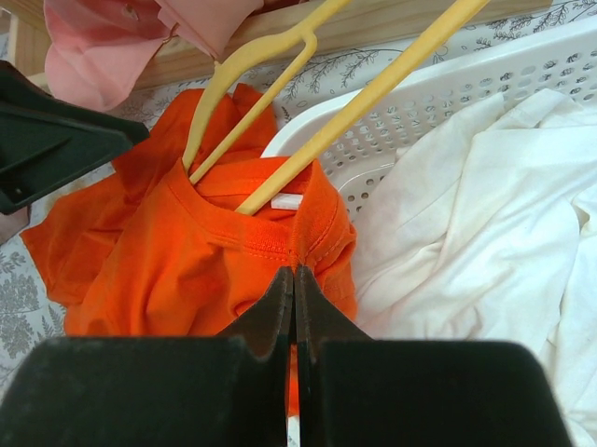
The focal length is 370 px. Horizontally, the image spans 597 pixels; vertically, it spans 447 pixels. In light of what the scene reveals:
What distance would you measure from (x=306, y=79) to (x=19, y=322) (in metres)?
0.465

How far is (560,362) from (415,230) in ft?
0.361

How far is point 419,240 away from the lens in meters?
0.254

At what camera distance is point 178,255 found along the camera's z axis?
27.5 centimetres

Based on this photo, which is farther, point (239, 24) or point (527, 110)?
point (239, 24)

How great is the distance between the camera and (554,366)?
18.6 cm

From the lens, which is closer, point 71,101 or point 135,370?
point 135,370

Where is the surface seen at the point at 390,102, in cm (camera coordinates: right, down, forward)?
(6.0, -8.2, 24.0)

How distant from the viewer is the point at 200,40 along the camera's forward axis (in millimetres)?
283

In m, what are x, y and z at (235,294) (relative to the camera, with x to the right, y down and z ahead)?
(-0.037, 0.040, 0.216)

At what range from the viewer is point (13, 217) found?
1.544ft

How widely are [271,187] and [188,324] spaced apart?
0.147 meters

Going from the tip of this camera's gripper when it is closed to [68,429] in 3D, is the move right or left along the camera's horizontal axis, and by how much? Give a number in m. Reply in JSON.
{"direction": "left", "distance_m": 0.017}

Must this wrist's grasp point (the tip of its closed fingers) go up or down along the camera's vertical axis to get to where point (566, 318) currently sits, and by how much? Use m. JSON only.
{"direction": "down", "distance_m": 0.029}

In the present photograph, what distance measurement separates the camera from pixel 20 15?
0.438 m

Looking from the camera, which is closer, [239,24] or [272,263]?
[272,263]

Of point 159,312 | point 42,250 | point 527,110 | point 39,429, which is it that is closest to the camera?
point 39,429

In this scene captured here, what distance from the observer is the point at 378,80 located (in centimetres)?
19.1

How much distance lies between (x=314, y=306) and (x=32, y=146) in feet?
0.740

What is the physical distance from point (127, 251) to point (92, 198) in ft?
0.551

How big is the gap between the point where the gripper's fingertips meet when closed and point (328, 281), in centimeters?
4.5

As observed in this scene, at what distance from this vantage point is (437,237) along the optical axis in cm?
25.0

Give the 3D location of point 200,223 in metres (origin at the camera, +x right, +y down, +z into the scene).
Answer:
(-0.070, -0.003, 0.259)

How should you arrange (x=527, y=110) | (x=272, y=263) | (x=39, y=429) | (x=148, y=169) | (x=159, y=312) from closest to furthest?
(x=39, y=429) → (x=272, y=263) → (x=527, y=110) → (x=159, y=312) → (x=148, y=169)

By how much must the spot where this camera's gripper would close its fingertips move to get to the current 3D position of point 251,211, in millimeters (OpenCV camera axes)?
(-29, -29, 83)

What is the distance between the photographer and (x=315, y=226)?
0.179 m

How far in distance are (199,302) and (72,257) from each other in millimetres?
223
